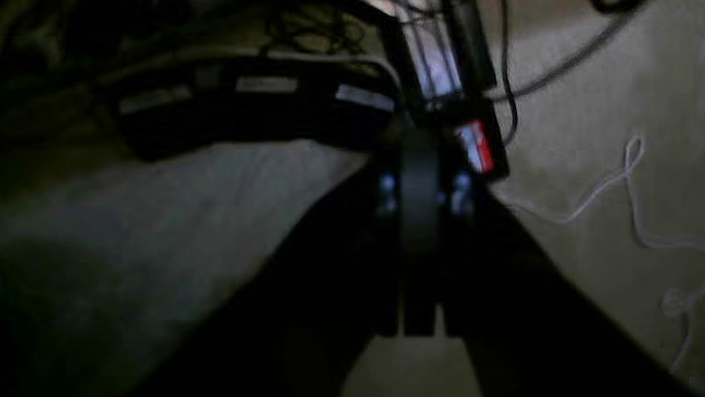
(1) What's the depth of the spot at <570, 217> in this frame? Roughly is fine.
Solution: I'd estimate 69cm.
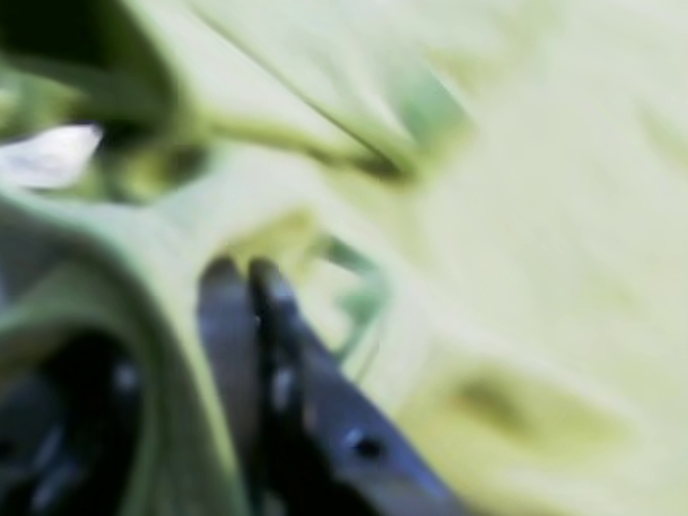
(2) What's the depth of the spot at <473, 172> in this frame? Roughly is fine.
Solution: I'd estimate 34cm.
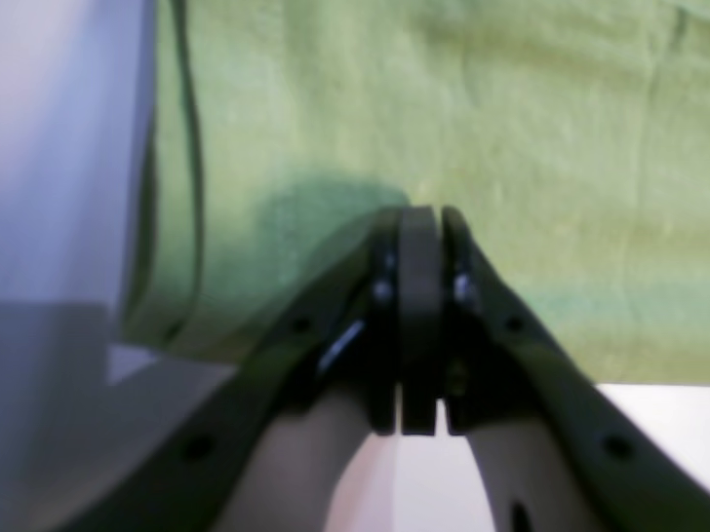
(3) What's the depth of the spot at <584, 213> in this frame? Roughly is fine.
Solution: I'd estimate 13cm.
